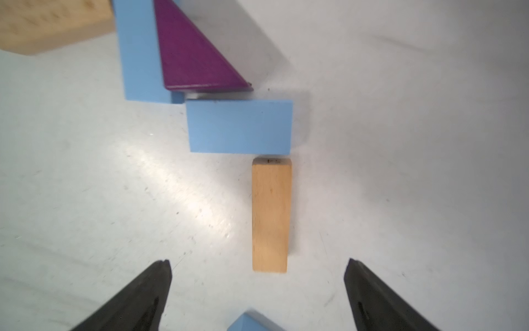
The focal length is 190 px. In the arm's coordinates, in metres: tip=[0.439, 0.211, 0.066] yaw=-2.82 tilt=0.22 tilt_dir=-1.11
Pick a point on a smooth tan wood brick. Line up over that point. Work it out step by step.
Smooth tan wood brick: at (270, 215)
Spot straight below the gripper: (262, 238)
Offset right in the picture ≈ 0.006 m
Offset up in the picture ≈ 0.017 m
Picture right, in the arm's axes = (cos(yaw), sin(yaw)) = (cos(-2.82), sin(-2.82)) = (-0.949, -0.316)
Picture up, in the arm's axes = (-sin(yaw), cos(yaw)) = (0.316, -0.949)
Move = offset right × picture right + offset up × picture up = 0.006 × (-0.949, -0.316) + 0.017 × (0.316, -0.949) = (0.000, -0.018) m
Target = tip + move = (0.439, 0.211) + (0.000, -0.018) = (0.439, 0.193) m
Distance to move = √(0.000² + (-0.018)²) = 0.018 m
Lined up already (within 0.02 m)? 0.018 < 0.02, so yes
